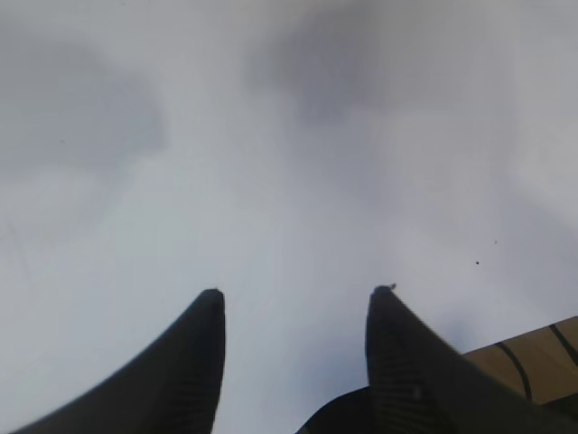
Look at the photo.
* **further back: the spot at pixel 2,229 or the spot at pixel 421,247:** spot at pixel 421,247
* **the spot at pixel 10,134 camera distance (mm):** 217
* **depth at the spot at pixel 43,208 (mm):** 226
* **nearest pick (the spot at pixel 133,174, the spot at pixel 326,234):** spot at pixel 133,174
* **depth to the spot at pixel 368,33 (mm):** 263
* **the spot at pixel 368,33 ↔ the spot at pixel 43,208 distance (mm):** 203
